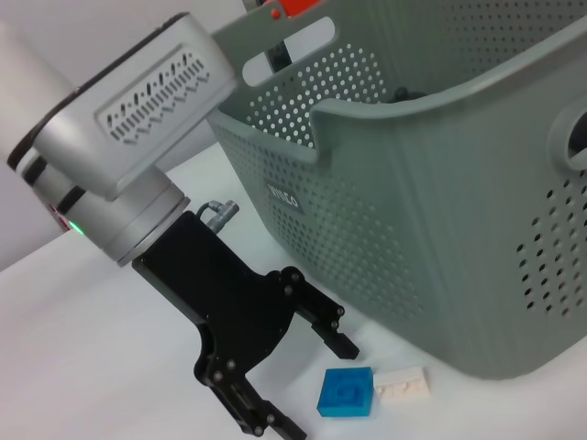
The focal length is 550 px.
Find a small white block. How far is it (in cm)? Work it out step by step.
Pixel: (400, 384)
Edge pixels: (374, 386), (425, 381)
Size in pixels = √((425 - 374)² + (386 - 381)²) = 51 px
Actual size ≈ 3.1 cm
Distance = focal length × actual size / size in pixels = 550 × 3.1 / 51 = 33.4 cm
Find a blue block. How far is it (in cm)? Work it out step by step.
Pixel: (347, 387)
Edge pixels: (321, 392), (372, 392)
Size in pixels = 372 - 321 = 51 px
Actual size ≈ 3.3 cm
Distance = focal length × actual size / size in pixels = 550 × 3.3 / 51 = 35.6 cm
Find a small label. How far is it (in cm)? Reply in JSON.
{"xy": [286, 196], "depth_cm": 39.3}
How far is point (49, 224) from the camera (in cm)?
77.5
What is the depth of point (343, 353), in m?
0.377
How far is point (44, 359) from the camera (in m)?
0.542
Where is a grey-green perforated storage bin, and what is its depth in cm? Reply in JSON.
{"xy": [435, 208], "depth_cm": 25.3}
